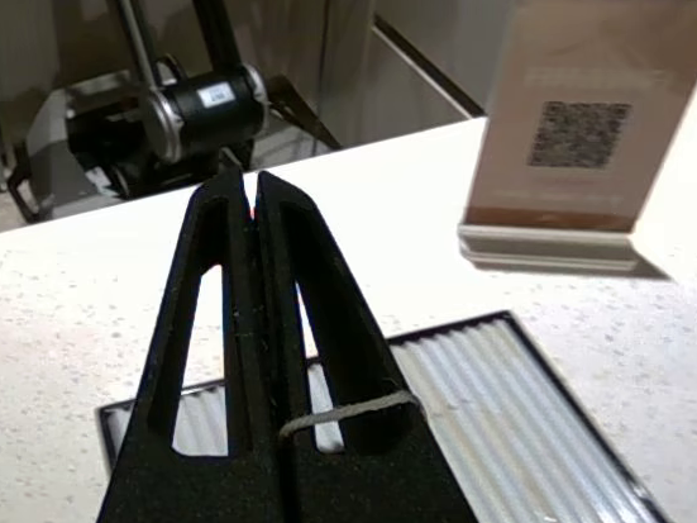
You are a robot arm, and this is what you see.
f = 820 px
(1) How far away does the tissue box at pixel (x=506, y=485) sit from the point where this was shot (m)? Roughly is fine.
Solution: 0.23 metres, roughly.
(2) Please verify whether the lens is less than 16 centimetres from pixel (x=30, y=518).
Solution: Nope
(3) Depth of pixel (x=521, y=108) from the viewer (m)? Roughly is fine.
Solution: About 0.46 metres.
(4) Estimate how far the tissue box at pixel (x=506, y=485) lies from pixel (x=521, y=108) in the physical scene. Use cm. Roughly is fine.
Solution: Straight line: 28 centimetres.
